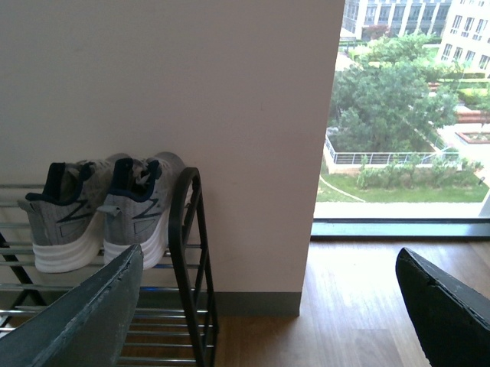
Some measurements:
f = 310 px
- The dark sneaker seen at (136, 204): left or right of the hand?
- Confirmed: left.
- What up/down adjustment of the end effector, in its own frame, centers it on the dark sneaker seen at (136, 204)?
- Go 0.153 m down.
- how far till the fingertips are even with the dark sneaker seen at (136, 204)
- I'd say 0.262 m.
